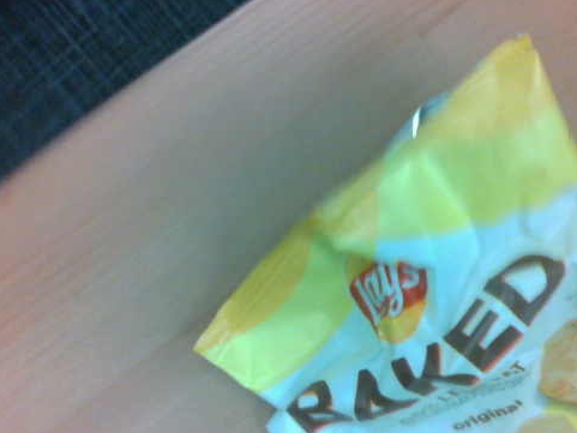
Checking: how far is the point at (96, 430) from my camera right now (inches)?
8.4

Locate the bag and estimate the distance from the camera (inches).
(468, 342), 7.2 inches

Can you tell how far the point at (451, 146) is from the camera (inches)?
6.8

